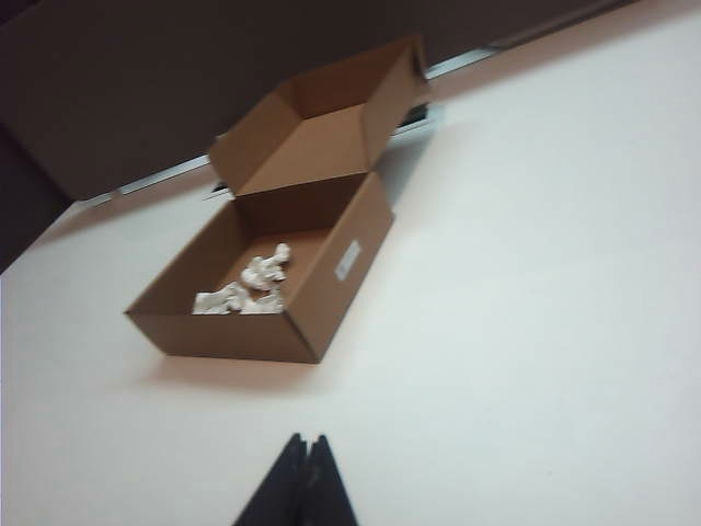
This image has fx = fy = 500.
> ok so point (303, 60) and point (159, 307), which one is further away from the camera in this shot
point (303, 60)
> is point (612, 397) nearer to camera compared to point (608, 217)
yes
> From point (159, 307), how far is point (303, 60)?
17.8 inches
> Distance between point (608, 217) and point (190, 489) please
14.6 inches
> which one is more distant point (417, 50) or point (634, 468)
point (417, 50)
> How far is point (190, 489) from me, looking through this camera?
14.1 inches
